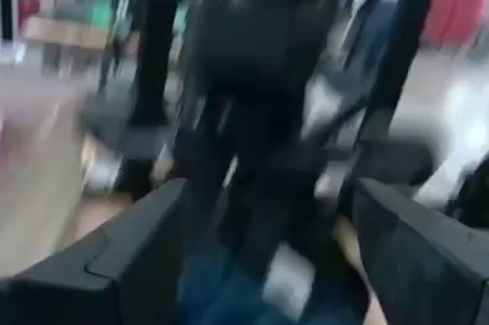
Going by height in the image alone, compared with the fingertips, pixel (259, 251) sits lower.
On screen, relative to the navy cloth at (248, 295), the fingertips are higher.
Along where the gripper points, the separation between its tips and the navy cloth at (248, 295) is 0.059 m.
